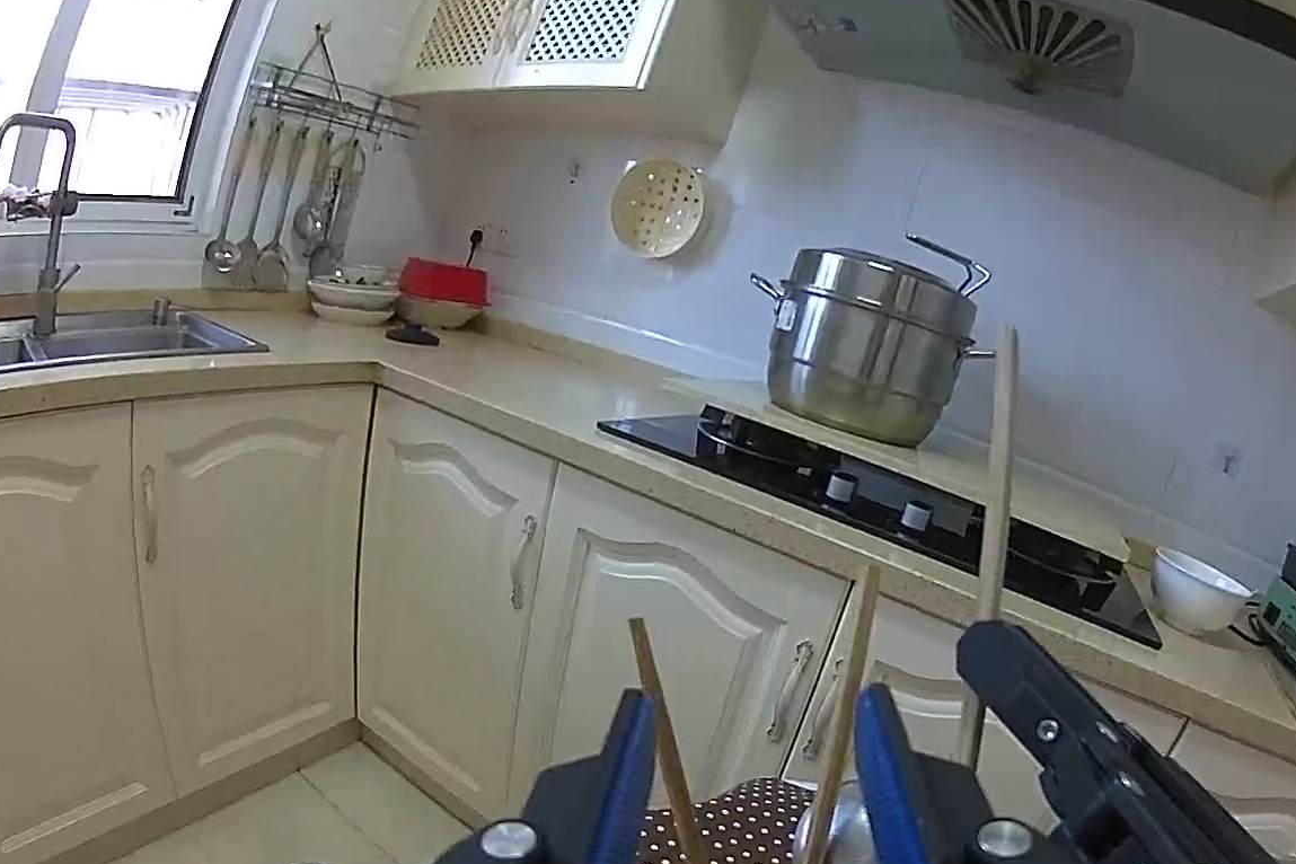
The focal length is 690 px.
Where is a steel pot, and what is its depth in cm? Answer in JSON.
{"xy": [872, 336], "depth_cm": 85.5}
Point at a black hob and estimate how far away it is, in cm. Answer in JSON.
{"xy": [1055, 570], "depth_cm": 82.2}
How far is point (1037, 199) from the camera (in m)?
1.013
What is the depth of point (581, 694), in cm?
89.9
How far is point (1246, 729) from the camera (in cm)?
55.5
